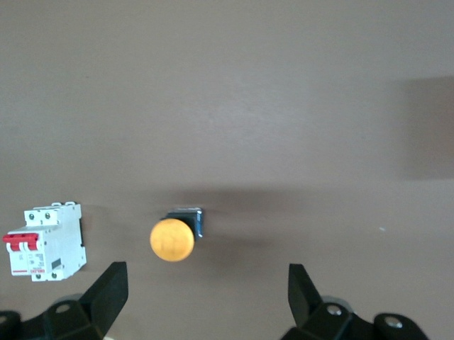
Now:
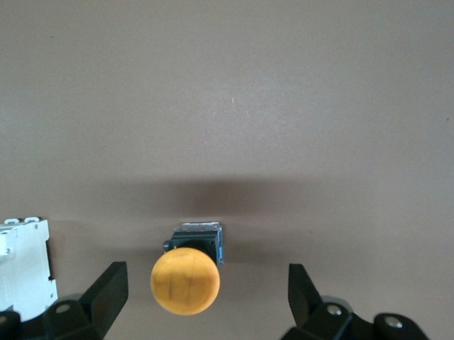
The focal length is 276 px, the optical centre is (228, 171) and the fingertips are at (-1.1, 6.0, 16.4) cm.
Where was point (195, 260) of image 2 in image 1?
[178, 226]
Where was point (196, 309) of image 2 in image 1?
[178, 257]
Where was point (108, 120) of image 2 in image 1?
[124, 135]
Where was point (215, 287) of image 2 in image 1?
[190, 244]
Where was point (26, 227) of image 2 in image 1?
[67, 207]
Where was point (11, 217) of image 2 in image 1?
[56, 201]
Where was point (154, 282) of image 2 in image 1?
[152, 239]
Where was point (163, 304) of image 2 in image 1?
[158, 254]
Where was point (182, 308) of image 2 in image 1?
[169, 256]
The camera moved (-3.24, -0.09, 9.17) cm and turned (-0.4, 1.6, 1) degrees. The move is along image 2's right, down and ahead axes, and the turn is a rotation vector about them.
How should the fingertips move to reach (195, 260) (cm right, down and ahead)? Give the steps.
In image 1: (178, 226)
Lens distortion: small
Without the rotation = (178, 226) rotated by (0.4, -1.6, -1) degrees = (171, 225)
Parallax in y = 225 − 260 = -35 px
Pixels from centre = 225 − 171 = 54 px
Depth = (focal length × move down − pixels from centre × move ahead) / parallax = (276 × (-0.09) − 54 × 9.17) / (-35) = (-24.84 − 495.18) / (-35) = -520.02 / (-35) = 14.9 cm
Right of the camera = (x − centre x) × depth / focal length = (195 − 228) × 14.9 / 276 = -1.8 cm
Down from the camera = (y − centre y) × depth / focal length = (260 − 171) × 14.9 / 276 = 4.8 cm
Offset = (right, down, depth) − fingertips = (-1.8, 4.8, 14.9) − (-1.1, 6.0, 16.4) = (-0.7, -1.2, -1.5) cm
Between the fingers? maybe
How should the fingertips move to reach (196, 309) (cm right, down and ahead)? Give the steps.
In image 1: (178, 257)
Lens distortion: small
Without the rotation = (178, 257) rotated by (0.4, -1.6, -1) degrees = (172, 256)
Parallax in y = 256 − 309 = -53 px
Pixels from centre = 256 − 171 = 85 px
Depth = (focal length × move down − pixels from centre × move ahead) / parallax = (276 × (-0.09) − 85 × 9.17) / (-53) = (-24.84 − 779.45) / (-53) = -804.29 / (-53) = 15.2 cm
Right of the camera = (x − centre x) × depth / focal length = (196 − 228) × 15.2 / 276 = -1.8 cm
Down from the camera = (y − centre y) × depth / focal length = (309 − 171) × 15.2 / 276 = 7.6 cm
Offset = (right, down, depth) − fingertips = (-1.8, 7.6, 15.2) − (-1.1, 6.0, 16.4) = (-0.7, 1.6, -1.2) cm
Between the fingers? maybe
